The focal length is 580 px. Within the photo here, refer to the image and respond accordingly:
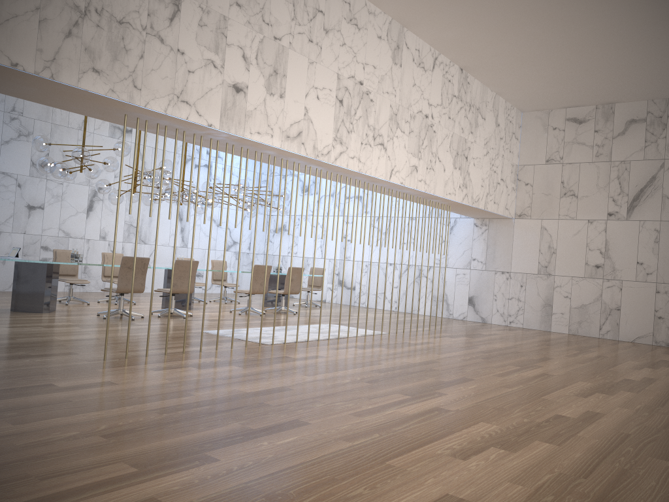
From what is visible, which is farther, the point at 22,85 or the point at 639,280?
the point at 639,280

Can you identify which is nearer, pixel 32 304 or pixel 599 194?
pixel 32 304

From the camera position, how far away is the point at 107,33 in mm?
5287

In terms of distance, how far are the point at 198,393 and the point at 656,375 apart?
608cm

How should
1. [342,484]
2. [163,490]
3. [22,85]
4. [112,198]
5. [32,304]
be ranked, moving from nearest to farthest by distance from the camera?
[163,490] → [342,484] → [22,85] → [32,304] → [112,198]

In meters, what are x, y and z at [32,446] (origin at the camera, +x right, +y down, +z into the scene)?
(-1.65, 1.07, 3.18)

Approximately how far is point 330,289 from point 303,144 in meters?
9.50

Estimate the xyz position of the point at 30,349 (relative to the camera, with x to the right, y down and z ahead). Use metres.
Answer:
(-3.15, 1.02, 6.01)

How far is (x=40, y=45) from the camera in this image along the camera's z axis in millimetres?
4824

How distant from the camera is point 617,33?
890cm

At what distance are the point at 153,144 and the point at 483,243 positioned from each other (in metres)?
8.71

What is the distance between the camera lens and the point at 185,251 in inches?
627

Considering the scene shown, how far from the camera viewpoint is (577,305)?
1253cm

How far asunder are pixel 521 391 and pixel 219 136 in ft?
14.2

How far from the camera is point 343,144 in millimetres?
8183

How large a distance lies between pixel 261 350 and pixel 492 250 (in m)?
8.24

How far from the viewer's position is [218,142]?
6.72 meters

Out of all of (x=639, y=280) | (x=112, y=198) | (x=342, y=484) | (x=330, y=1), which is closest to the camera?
(x=342, y=484)

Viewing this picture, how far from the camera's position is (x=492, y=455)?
3.67m

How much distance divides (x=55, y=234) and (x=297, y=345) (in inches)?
316

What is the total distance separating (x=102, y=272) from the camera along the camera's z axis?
11.6 m

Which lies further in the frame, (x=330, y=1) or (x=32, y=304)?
(x=32, y=304)

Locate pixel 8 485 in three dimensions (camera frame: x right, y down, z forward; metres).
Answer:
(-1.50, 1.08, 2.66)
